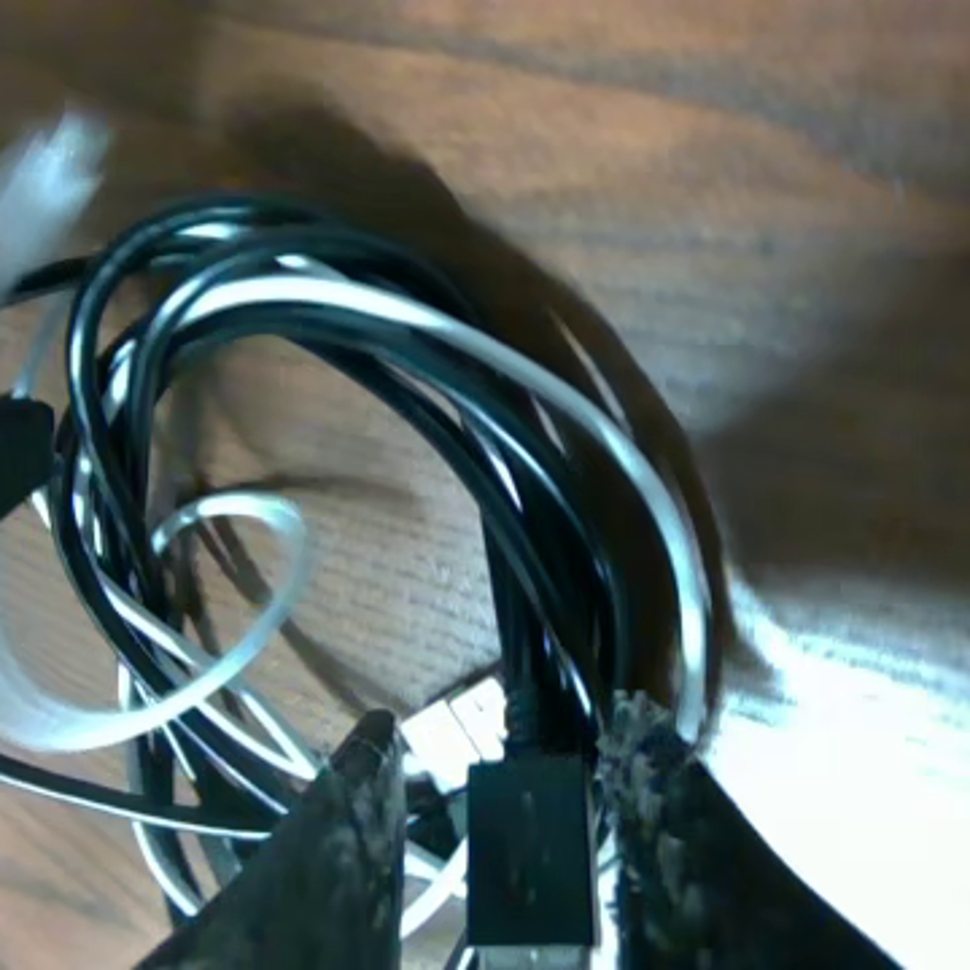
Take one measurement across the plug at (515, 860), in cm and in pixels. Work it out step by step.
True span ~ 1.4 cm
Edge pixels: (470, 860), (594, 860)
Apparent span = 594 - 470 = 124 px
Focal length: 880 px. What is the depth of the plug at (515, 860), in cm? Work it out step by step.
Depth = focal length * true span / apparent span = 880 * 1.4 / 124 = 9.9 cm
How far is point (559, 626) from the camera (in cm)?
11.3
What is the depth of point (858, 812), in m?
0.11
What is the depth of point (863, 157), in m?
0.09
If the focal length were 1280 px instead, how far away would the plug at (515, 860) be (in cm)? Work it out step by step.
Depth = focal length * true span / apparent span = 1280 * 1.4 / 124 = 14.5 cm
